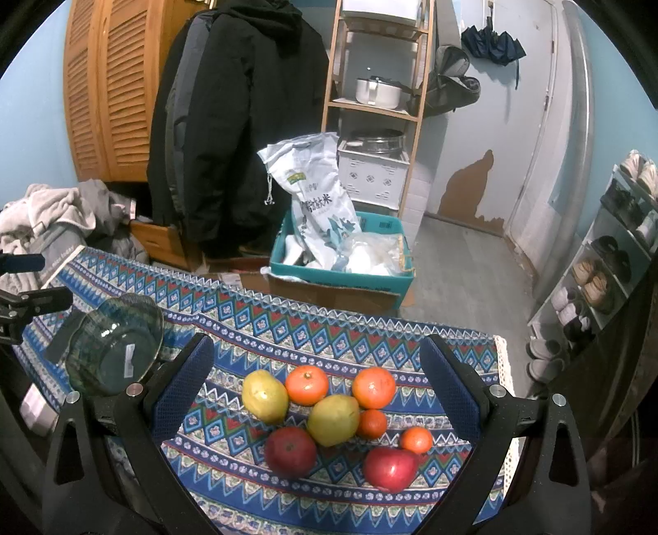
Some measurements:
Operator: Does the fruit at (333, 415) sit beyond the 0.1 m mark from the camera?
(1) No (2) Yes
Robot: (2)
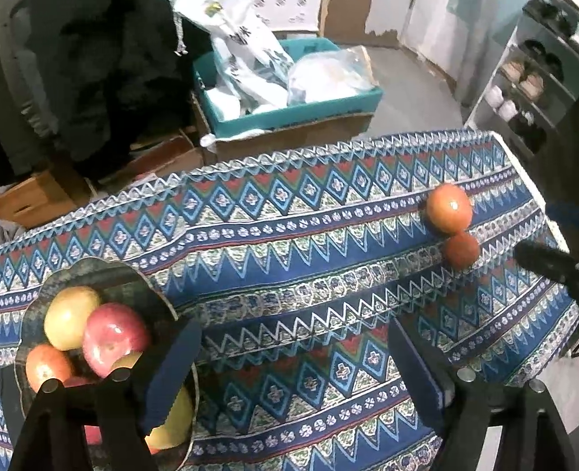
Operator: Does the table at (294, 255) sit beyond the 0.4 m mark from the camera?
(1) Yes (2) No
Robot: (2)
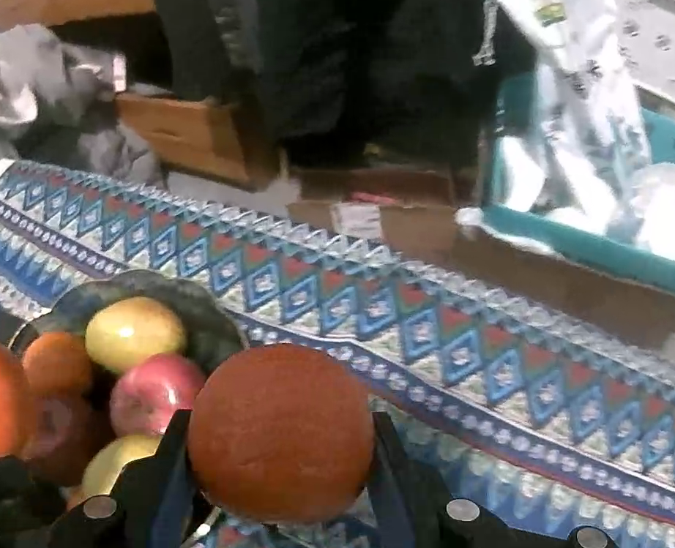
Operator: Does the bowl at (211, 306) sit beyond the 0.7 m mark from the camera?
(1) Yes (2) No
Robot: (2)
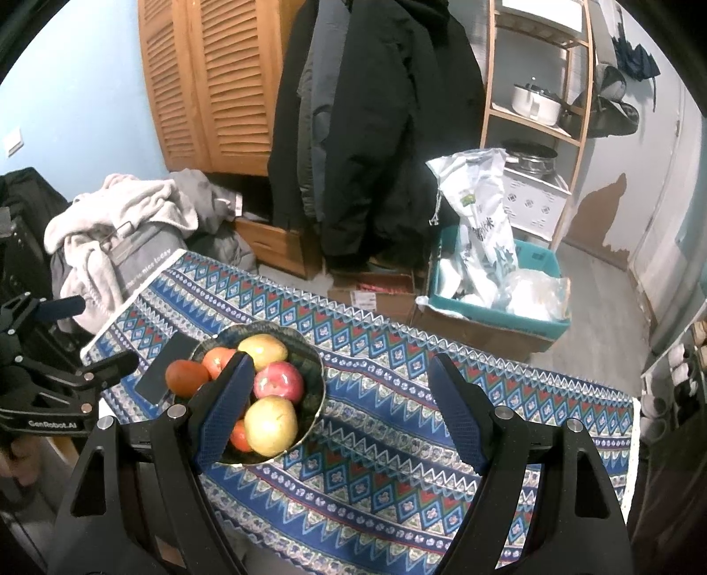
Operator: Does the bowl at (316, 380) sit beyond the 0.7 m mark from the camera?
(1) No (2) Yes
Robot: (1)
